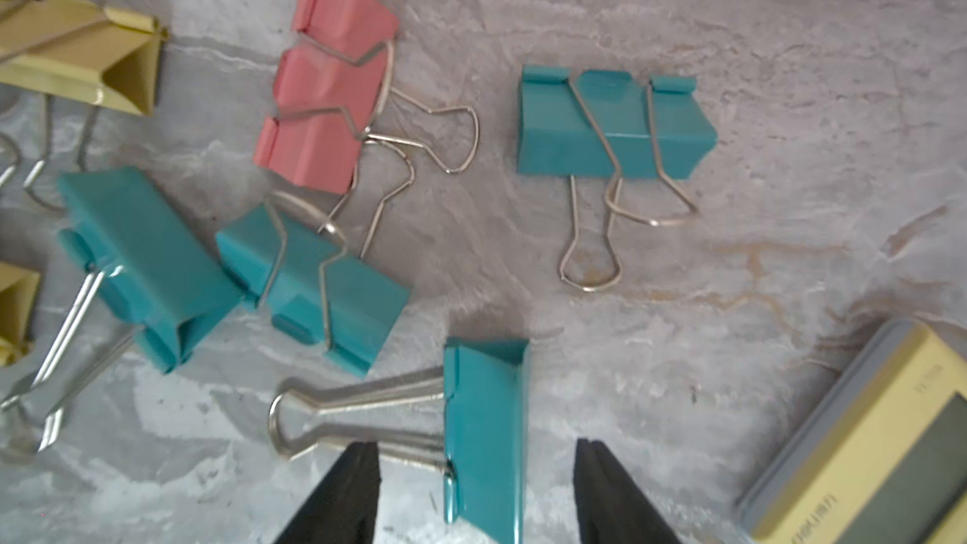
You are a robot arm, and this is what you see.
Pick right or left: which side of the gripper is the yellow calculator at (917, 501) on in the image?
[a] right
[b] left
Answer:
a
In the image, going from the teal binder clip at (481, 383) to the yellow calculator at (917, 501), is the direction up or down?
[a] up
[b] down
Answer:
b
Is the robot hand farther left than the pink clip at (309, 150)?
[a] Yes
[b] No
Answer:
b
